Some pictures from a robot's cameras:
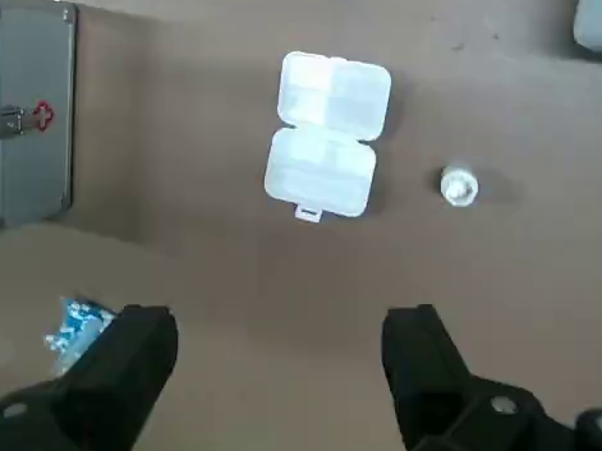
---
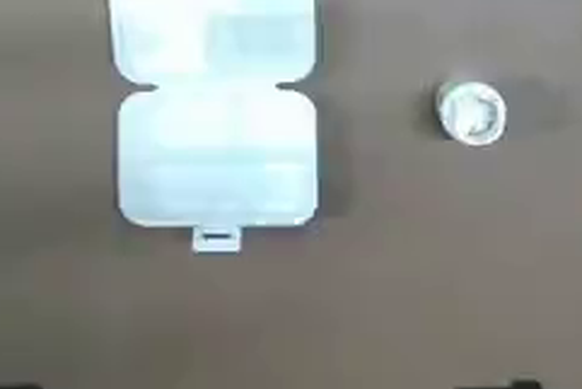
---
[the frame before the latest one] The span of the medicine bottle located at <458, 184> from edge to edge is 3.5cm.
